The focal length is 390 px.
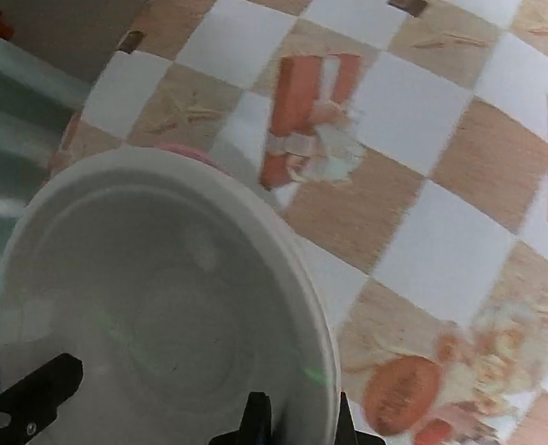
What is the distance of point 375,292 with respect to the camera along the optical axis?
202 millimetres

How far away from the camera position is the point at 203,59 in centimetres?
24.7

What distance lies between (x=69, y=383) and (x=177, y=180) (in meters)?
0.09

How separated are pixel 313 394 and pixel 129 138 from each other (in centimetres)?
22.2

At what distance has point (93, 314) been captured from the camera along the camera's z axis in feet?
0.50

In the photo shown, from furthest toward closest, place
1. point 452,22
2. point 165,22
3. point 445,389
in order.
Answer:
point 165,22 > point 452,22 > point 445,389

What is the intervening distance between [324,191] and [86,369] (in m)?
0.15

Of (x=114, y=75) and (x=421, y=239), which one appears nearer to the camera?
(x=421, y=239)

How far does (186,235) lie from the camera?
14.0 cm

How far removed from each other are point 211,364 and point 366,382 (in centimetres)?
9.4

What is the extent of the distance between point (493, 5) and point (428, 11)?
0.05 m

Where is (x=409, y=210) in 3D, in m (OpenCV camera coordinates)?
(0.074, -0.009, 0.204)

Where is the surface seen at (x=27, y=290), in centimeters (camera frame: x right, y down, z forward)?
(-10.0, 2.2, 13.1)

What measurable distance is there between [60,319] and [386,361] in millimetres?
167

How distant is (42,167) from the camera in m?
0.69

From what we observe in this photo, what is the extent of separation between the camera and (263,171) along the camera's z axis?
0.749 feet

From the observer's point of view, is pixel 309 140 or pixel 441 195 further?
pixel 309 140

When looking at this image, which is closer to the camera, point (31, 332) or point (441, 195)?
point (31, 332)

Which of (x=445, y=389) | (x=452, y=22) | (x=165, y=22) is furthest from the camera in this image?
(x=165, y=22)

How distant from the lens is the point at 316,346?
0.09 m

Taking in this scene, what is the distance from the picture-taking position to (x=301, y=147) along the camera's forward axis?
8.85 inches

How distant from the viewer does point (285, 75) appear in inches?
9.20

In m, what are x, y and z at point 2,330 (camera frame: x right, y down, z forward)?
(-0.112, 0.037, 0.124)
